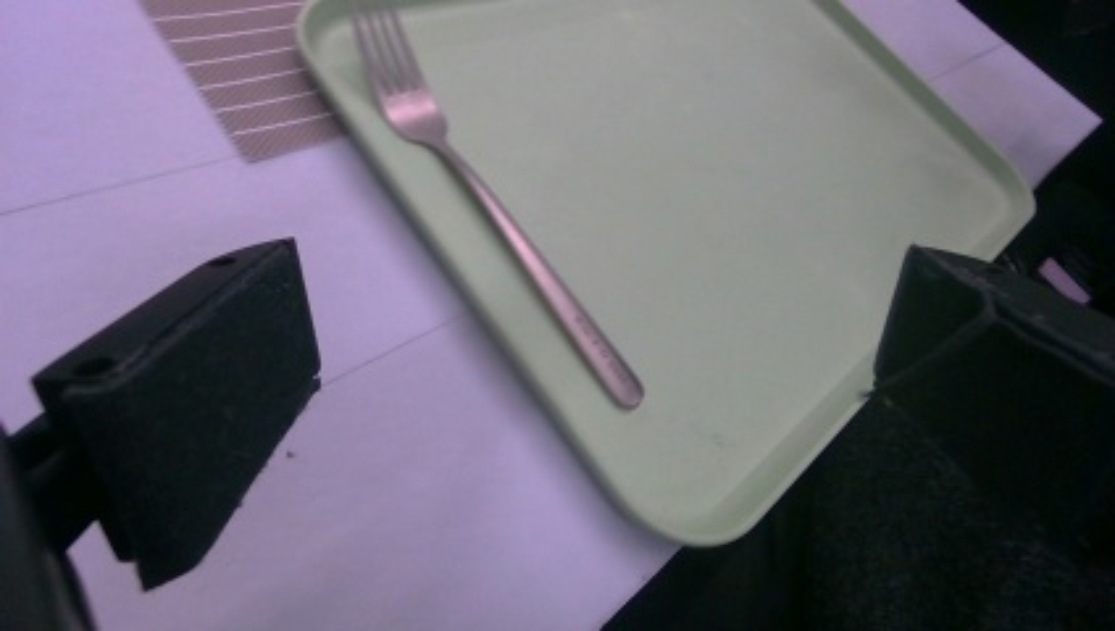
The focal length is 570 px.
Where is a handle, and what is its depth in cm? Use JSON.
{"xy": [616, 377], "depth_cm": 20.4}
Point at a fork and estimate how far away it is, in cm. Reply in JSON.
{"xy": [408, 109], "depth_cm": 23.4}
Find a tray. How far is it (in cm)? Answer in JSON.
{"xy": [719, 151], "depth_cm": 29.2}
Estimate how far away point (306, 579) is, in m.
0.145
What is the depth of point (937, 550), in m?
0.235
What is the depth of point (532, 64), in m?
0.276
